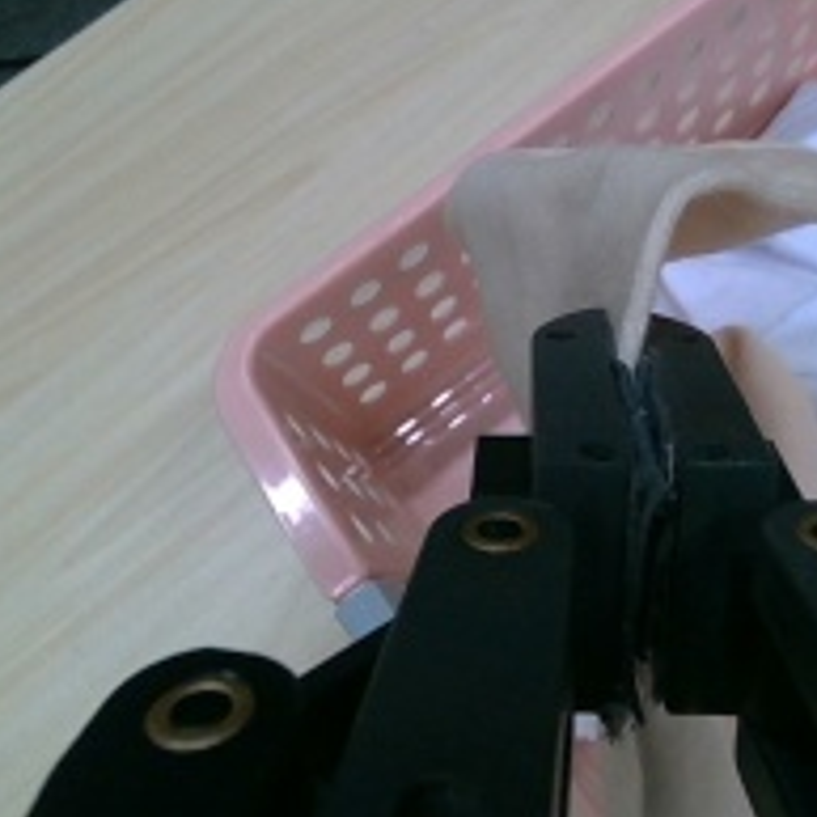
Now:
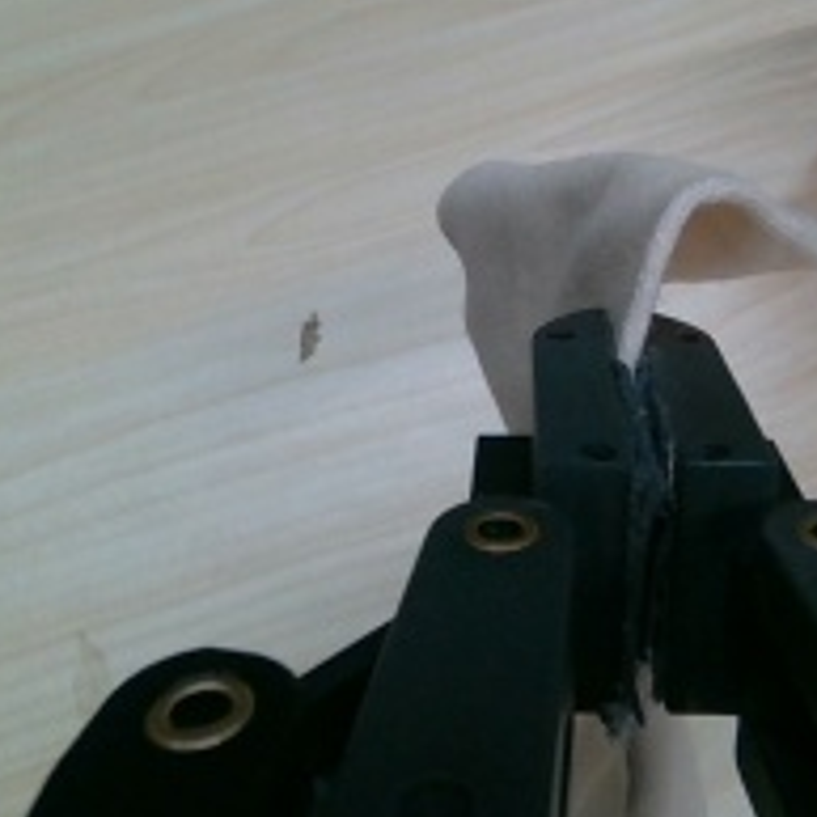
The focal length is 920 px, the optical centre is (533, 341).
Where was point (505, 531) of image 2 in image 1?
on the gripper
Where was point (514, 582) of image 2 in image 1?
on the gripper
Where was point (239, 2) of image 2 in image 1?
out of view
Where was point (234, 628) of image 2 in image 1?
out of view
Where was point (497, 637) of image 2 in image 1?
on the gripper
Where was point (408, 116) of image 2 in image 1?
out of view
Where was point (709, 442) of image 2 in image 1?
on the gripper
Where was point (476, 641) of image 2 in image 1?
on the gripper
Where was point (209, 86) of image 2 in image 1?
out of view
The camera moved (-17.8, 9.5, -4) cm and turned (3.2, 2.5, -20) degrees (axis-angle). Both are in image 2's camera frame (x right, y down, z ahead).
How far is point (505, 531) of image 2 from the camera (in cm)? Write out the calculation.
In image 1: it moves with the camera, so can't triangulate
Estimated depth ≈ 7.5 cm
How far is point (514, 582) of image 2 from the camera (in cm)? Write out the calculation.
In image 1: it moves with the camera, so can't triangulate
Estimated depth ≈ 6.8 cm
